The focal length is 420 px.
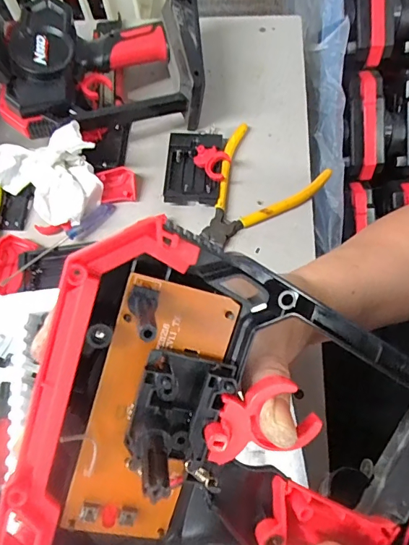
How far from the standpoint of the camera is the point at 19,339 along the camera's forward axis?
13.70 inches

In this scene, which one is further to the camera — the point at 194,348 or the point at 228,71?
the point at 228,71

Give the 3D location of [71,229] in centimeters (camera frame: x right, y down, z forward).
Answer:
(-12.6, -4.1, 39.9)

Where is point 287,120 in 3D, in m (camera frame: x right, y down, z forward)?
(0.089, -0.162, 0.449)

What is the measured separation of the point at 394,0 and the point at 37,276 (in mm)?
548

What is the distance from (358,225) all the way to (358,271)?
35.6 centimetres

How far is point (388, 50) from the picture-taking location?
549 millimetres

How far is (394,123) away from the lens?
58.3cm

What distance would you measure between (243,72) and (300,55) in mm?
68

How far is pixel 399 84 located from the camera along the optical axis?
1.932 ft

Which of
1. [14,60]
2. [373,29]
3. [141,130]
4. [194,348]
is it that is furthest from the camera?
[373,29]

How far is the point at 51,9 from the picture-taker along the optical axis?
414mm

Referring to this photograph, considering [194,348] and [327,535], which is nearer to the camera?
[194,348]

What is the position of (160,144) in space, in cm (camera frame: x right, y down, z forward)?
(-4.8, -13.7, 45.2)

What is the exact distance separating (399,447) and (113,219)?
0.312 metres

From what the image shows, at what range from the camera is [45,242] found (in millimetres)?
407

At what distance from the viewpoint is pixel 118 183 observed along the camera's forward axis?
0.423 m

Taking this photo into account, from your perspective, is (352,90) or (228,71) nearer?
(228,71)

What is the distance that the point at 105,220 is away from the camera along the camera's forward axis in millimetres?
416

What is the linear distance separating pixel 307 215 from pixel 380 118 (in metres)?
0.265

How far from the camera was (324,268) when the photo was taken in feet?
0.830

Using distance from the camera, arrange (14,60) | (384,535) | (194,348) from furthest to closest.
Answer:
1. (14,60)
2. (384,535)
3. (194,348)
